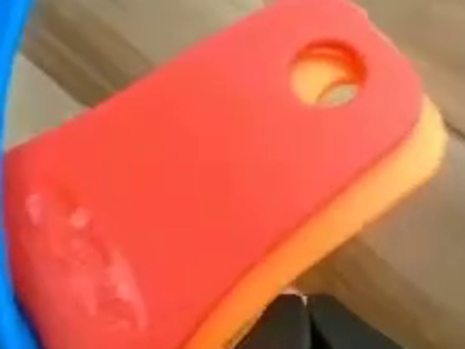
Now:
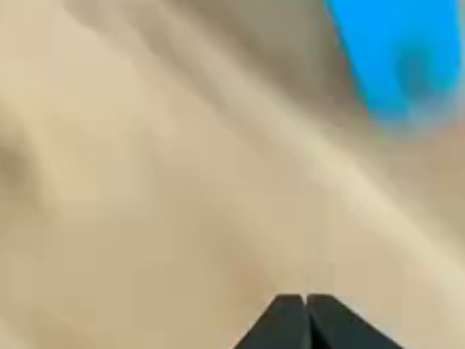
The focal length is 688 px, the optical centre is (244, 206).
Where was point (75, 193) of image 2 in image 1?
out of view
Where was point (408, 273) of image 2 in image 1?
out of view
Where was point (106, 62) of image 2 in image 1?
out of view
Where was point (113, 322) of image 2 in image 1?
out of view
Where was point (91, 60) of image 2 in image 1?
out of view
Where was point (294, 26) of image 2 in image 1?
out of view
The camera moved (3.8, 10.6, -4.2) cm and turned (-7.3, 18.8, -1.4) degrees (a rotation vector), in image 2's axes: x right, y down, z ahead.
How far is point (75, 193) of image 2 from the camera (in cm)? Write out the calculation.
Same point in image 1: out of view, so can't triangulate
Depth by eye ≈ 18.5 cm
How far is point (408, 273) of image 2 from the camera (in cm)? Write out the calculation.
Same point in image 1: out of view, so can't triangulate
Depth by eye ≈ 18.8 cm
